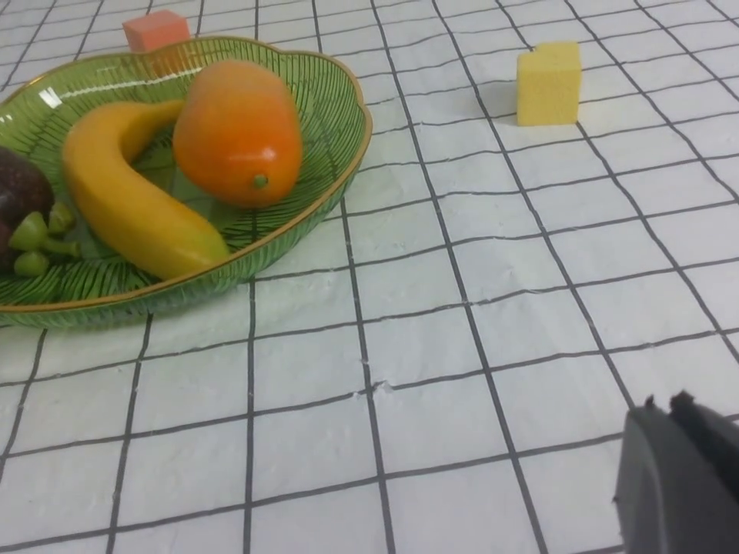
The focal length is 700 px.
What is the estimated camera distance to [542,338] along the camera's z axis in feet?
0.979

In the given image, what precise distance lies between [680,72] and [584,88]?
0.215 ft

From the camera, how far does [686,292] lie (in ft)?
1.009

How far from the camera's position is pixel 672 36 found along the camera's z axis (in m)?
0.497

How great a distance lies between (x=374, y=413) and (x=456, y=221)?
129 millimetres

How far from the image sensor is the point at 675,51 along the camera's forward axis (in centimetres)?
48.0

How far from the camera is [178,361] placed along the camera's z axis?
1.034 ft

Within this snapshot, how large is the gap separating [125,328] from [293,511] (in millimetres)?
137

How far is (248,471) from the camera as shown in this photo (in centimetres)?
26.8

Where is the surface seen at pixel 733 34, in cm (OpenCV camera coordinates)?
(25.6, -17.1, 48.8)

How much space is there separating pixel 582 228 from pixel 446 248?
69mm

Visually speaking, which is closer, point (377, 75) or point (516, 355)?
point (516, 355)

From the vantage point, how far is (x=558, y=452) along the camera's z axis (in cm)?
25.6

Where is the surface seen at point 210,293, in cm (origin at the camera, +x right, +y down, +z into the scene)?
(-7.3, 0.8, 32.3)

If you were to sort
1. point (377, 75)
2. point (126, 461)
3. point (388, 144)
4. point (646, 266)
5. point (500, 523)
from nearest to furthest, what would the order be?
point (500, 523) < point (126, 461) < point (646, 266) < point (388, 144) < point (377, 75)

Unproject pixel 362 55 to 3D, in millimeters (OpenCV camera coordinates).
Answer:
(-5, -168, 533)

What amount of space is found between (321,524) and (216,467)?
0.050 metres

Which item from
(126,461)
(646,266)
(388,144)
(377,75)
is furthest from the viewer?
(377,75)

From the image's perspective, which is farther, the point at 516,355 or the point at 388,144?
the point at 388,144

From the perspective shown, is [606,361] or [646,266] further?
[646,266]

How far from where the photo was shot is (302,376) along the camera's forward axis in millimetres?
299

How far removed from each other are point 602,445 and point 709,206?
160 millimetres

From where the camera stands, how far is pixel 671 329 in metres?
0.292
